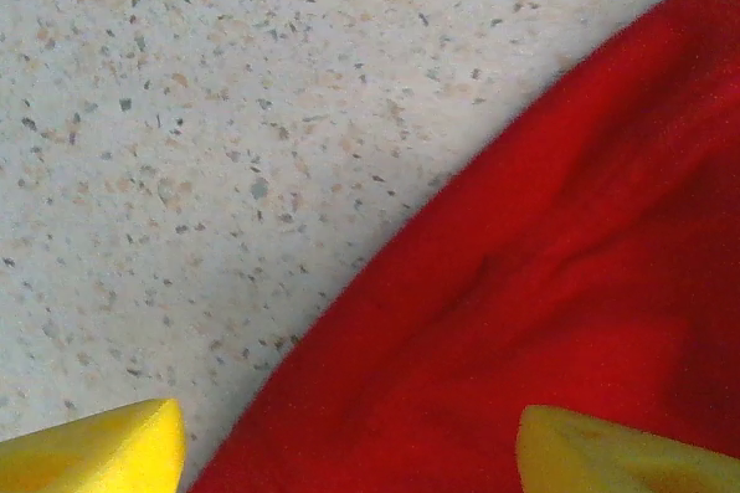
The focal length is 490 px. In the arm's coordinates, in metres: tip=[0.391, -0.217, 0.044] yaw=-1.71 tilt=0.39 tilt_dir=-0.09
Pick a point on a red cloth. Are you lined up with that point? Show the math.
Red cloth: at (568, 277)
Where the gripper would land: (351, 382)
Gap right in the image ≈ 0.052 m
Gap up in the image ≈ 0.026 m
Image right, in the arm's axes = (cos(yaw), sin(yaw)) = (cos(-1.71), sin(-1.71)) = (-0.139, -0.990)
Image up, in the arm's axes = (-sin(yaw), cos(yaw)) = (0.990, -0.139)
Move = gap right × image right + gap up × image up = 0.052 × (-0.139, -0.990) + 0.026 × (0.990, -0.139) = (0.019, -0.055) m
New position = tip + move = (0.391, -0.217) + (0.019, -0.055) = (0.410, -0.272) m
Length of the move = √(0.019² + (-0.055)²) = 0.058 m
Lined up (within 0.02 m)? 0.058 ≥ 0.02, so no
